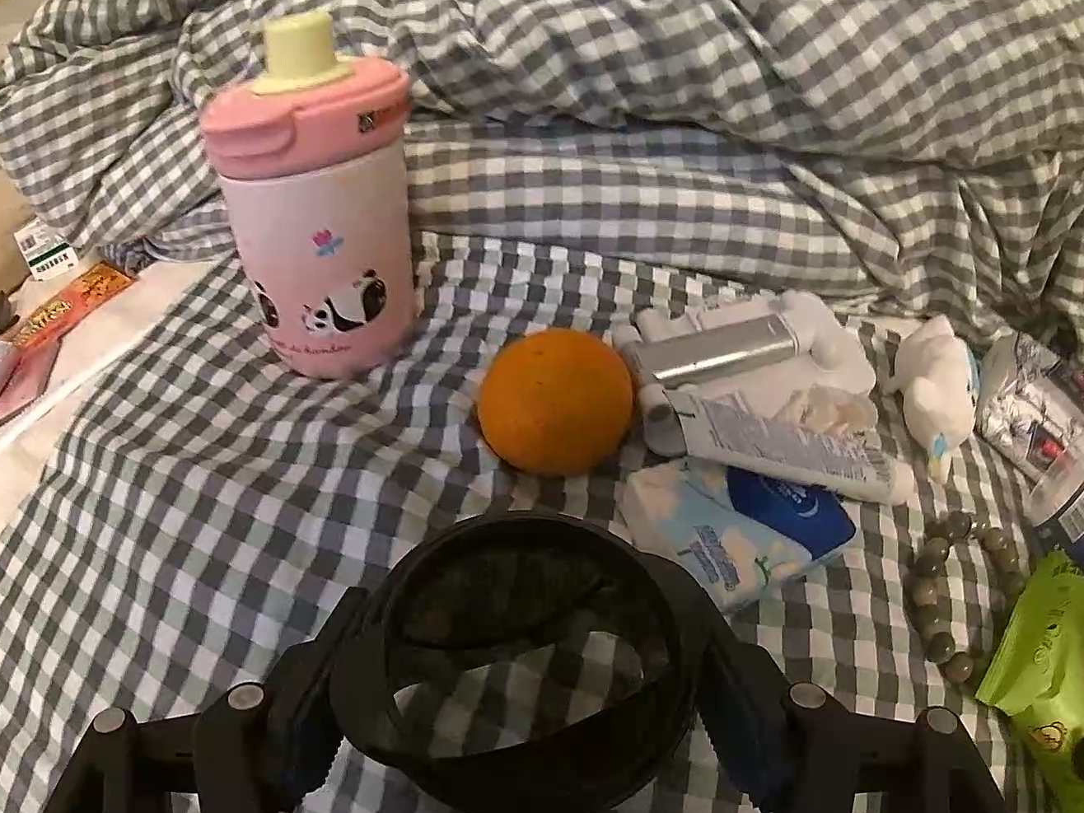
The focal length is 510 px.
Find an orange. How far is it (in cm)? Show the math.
Position in the image: (554, 408)
Edge pixels: (477, 402), (633, 402)
Size in pixels = 633 - 477 = 156 px
Actual size: about 5.4 cm
Distance from the camera = focal length * actual size / size in pixels = 510 * 5.4 / 156 = 17.7 cm
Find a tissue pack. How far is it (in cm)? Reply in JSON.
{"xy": [742, 530], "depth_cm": 14.5}
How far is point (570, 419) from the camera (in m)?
0.17
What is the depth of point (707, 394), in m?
0.18
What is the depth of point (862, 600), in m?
0.15
